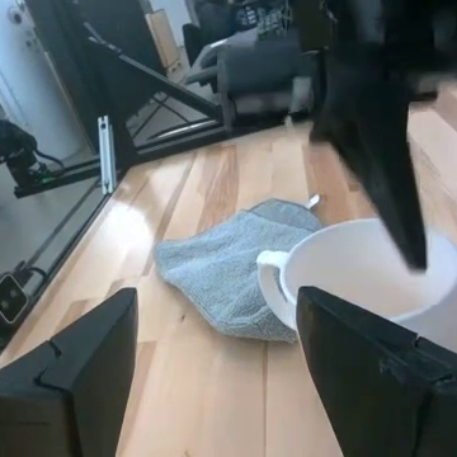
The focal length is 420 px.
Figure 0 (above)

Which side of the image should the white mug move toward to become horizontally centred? left
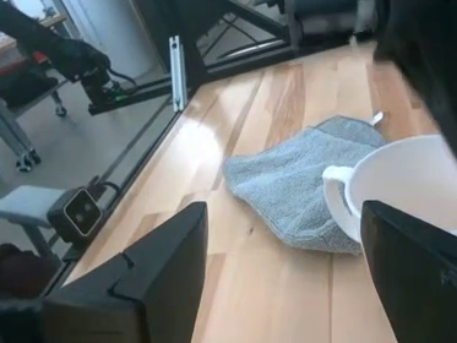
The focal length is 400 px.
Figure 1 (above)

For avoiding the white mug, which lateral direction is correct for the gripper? left
